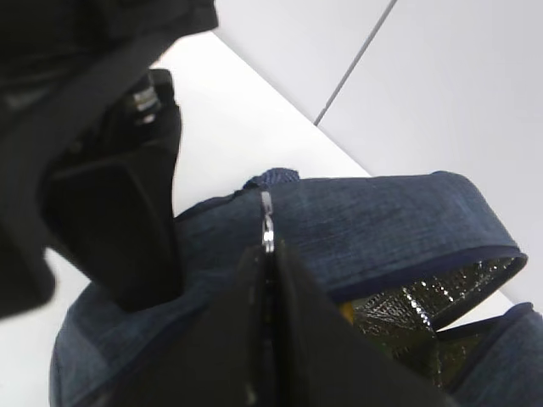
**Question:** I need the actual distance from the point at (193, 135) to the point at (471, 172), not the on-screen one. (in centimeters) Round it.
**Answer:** Roughly 33 cm.

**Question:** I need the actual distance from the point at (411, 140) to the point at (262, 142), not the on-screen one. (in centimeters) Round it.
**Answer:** Roughly 18 cm.

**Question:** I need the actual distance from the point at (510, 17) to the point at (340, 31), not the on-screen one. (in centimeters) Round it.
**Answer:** Roughly 19 cm.

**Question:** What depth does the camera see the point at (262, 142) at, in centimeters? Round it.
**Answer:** I'd estimate 51 cm.

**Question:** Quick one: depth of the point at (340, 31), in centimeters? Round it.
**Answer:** 52 cm or so.

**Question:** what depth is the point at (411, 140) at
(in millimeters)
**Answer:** 516 mm.

